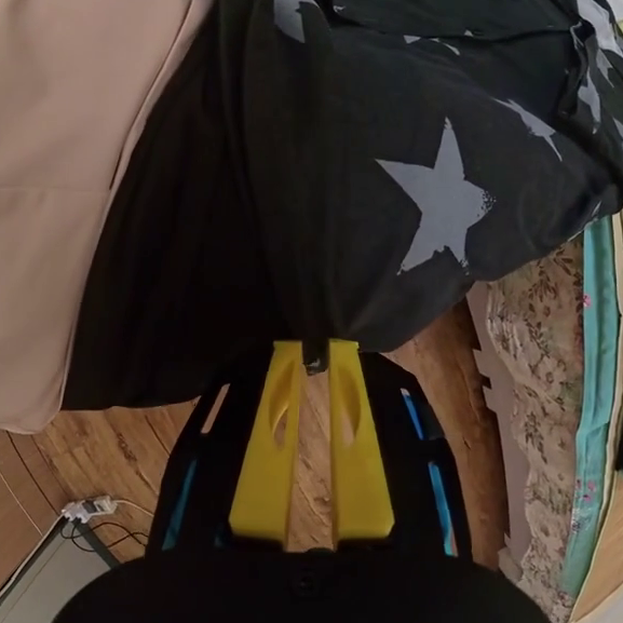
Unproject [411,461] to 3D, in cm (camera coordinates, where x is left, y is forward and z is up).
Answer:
(-2.6, 6.8, -3.7)

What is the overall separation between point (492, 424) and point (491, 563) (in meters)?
0.79

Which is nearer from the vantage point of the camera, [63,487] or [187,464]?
[187,464]

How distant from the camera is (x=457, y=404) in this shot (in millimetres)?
757

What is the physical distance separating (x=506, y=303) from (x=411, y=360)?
0.33m

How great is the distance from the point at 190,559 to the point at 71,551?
134.6 centimetres

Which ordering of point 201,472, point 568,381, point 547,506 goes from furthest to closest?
point 547,506 > point 568,381 > point 201,472

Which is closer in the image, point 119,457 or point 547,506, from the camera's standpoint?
point 547,506

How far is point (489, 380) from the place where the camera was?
692 mm

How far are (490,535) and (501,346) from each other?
0.95 metres

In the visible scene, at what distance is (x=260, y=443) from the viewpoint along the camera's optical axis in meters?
0.07

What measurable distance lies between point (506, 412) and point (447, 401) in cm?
17.5

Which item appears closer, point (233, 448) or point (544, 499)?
point (233, 448)

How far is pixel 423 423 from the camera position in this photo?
7.8cm

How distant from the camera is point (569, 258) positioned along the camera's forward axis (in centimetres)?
29.8

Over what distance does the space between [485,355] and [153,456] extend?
95.4cm

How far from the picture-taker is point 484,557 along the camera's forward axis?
872 millimetres

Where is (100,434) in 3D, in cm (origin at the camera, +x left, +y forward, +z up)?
(64.9, 73.9, -36.1)

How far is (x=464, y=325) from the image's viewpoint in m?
0.71

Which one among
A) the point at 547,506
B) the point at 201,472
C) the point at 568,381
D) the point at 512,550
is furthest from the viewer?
the point at 512,550

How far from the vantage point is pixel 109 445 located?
745 millimetres

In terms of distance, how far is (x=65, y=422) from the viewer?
724mm

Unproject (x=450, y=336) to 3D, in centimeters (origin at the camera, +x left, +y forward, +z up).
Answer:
(-35.3, 71.8, -5.6)
